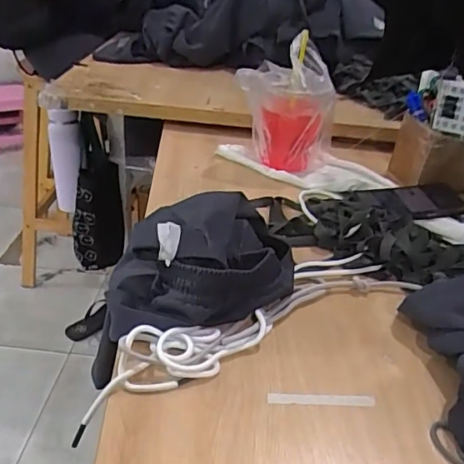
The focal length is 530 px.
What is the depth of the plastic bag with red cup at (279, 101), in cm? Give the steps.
Endpoints: (290, 46), (318, 162)
Real size ≈ 19.5 cm
Size in the image = √((318 − 290)² + (162 − 46)²) = 119 px
Distance = focal length × real size / size in the image = 530 × 19.5 / 119 = 86.8 cm
